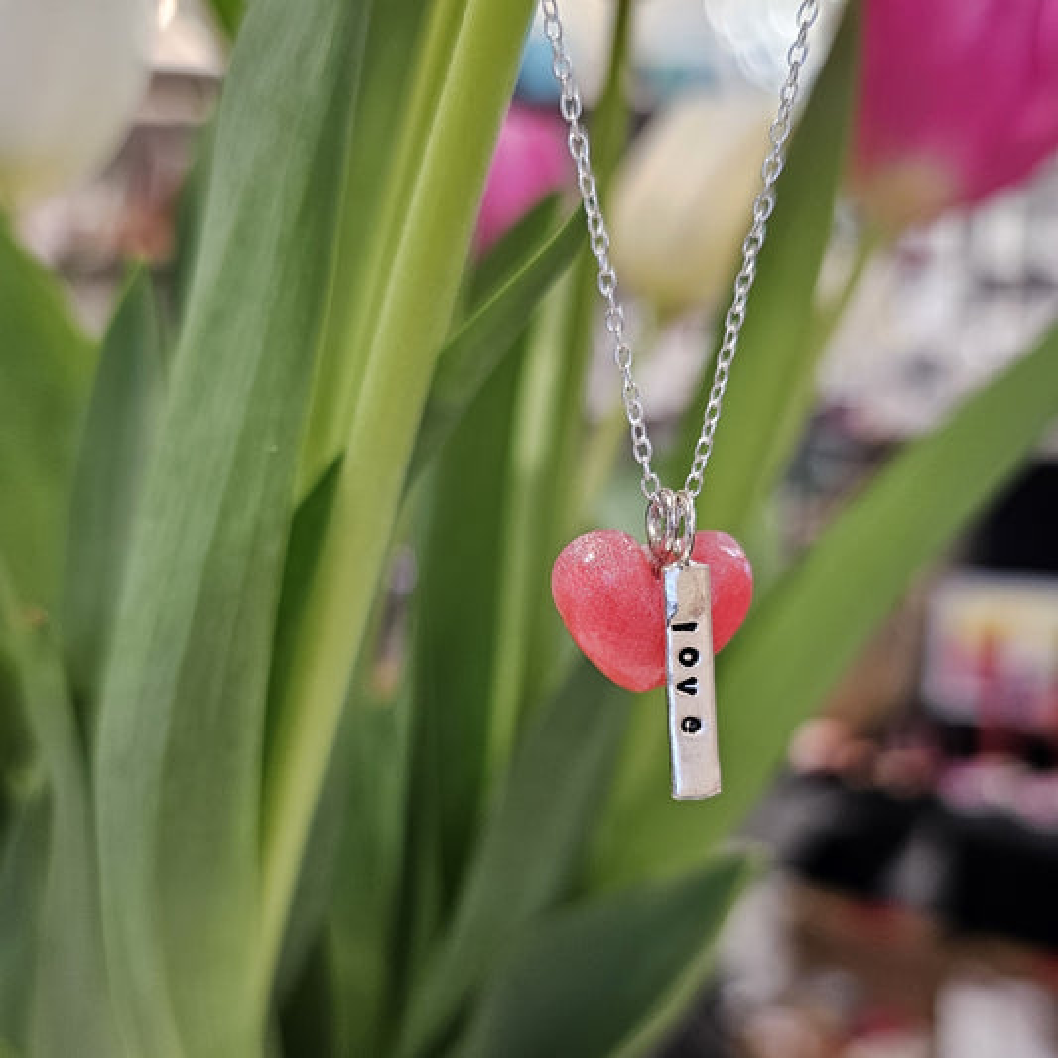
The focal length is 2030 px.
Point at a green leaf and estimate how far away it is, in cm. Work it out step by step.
Pixel: (461, 630)
Edge pixels: (441, 900), (521, 344)
Apparent span = √((521 − 441)² + (900 − 344)²) = 562 px
Real span ≈ 7.9 cm
Distance from the camera = focal length × real span ÷ apparent span = 2030 × 7.9 ÷ 562 = 28.5 cm
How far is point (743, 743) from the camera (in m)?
0.284
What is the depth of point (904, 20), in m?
0.265
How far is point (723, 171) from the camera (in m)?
0.307
